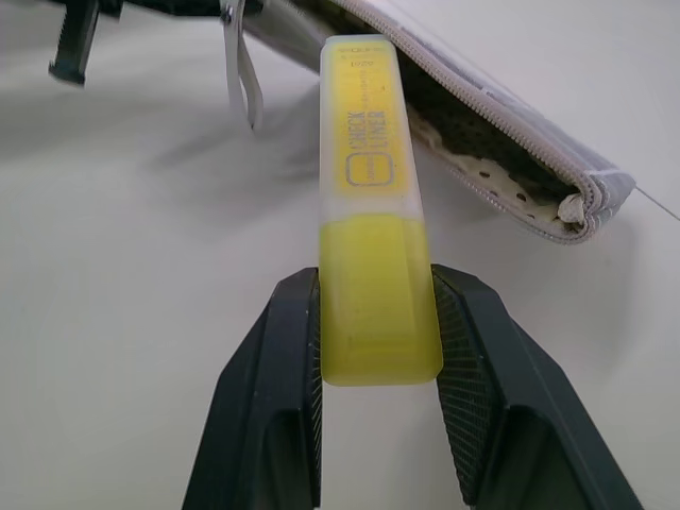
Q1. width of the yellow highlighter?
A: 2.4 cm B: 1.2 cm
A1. A

